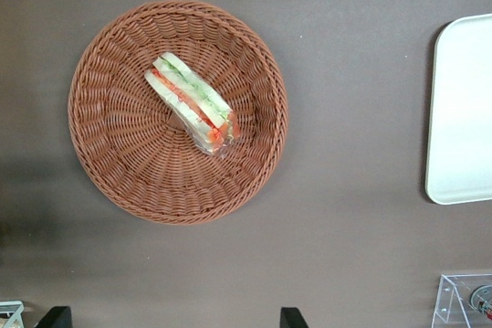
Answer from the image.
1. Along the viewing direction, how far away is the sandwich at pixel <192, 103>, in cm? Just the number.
42
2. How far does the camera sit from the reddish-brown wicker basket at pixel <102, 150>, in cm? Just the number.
51
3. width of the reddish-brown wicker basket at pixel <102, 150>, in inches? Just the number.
12
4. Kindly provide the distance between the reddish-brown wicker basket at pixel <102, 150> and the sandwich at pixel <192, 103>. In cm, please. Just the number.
17
